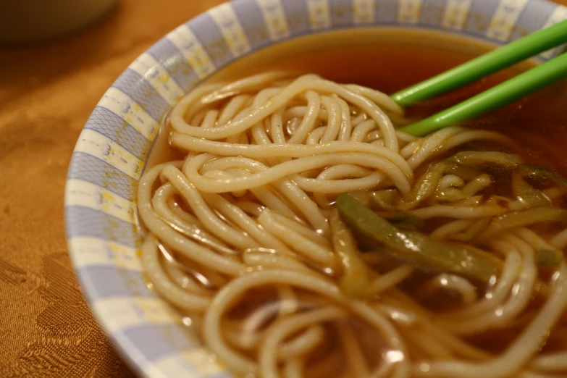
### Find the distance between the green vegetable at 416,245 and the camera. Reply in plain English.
Depth: 16.8 cm.

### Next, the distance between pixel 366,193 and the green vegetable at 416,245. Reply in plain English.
I'd say 2.5 cm.

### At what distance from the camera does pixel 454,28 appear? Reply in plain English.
Close to 22.4 cm.

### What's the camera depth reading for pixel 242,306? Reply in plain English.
Somewhere near 16.6 cm.

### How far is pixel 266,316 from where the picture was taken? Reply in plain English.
I'd estimate 16.5 cm.

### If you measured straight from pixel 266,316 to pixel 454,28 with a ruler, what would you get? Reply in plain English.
Approximately 12.8 cm.

